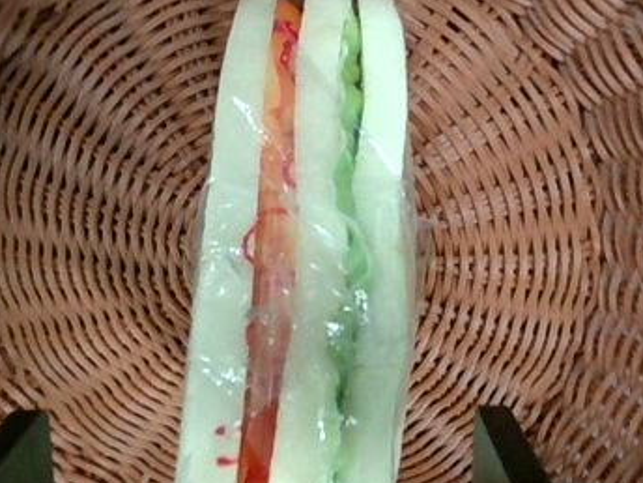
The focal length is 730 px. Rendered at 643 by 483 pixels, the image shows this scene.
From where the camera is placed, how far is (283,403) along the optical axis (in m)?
0.16

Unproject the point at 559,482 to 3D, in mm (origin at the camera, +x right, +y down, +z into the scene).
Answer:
(80, 80, 245)

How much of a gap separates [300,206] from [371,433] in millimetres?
53

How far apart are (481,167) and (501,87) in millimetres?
27

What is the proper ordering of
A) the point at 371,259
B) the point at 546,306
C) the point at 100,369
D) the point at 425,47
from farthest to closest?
the point at 100,369
the point at 546,306
the point at 425,47
the point at 371,259

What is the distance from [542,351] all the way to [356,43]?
5.01 inches

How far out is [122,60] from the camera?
0.24 meters

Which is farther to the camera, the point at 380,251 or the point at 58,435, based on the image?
the point at 58,435

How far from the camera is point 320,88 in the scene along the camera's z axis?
180 mm

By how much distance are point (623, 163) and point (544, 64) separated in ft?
0.13

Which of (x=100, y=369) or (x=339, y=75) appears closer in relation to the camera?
(x=339, y=75)

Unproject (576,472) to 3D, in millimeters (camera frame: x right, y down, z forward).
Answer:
(85, 76, 241)

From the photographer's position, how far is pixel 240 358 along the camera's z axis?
16.0cm

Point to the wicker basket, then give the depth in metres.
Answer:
[608,216], 0.231 metres

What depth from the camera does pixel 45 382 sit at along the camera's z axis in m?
0.27

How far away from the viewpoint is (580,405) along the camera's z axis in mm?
245

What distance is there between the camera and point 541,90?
8.83 inches

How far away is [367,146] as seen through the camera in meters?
0.18

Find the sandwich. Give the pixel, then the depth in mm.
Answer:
(300, 309), 161 mm
